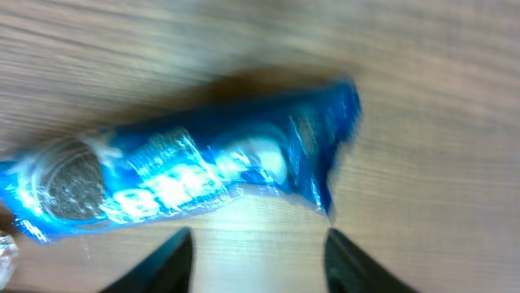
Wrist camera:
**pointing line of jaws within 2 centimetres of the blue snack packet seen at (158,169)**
No.

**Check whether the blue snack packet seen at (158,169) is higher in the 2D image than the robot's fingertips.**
Yes.

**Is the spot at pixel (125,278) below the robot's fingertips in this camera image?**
Yes.

